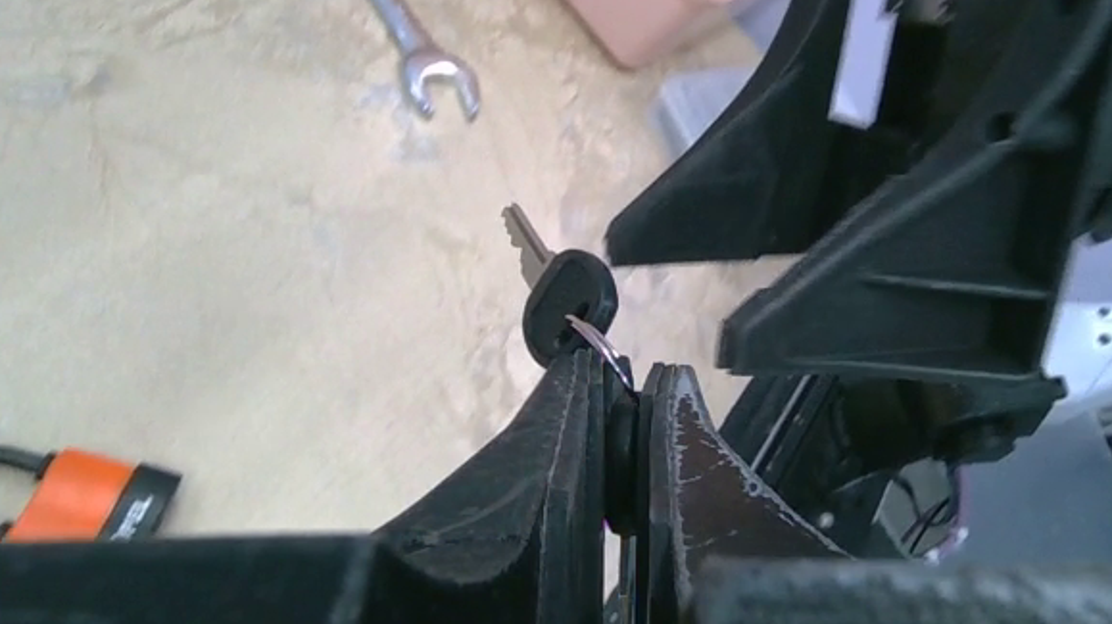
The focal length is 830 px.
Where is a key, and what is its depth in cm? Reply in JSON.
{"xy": [569, 275], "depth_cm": 15.7}
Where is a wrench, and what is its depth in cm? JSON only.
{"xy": [433, 64], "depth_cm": 50.2}
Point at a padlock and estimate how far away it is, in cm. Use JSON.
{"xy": [100, 500], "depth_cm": 29.7}
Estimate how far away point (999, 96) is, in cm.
19.4
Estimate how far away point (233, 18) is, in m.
0.441
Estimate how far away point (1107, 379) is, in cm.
45.8
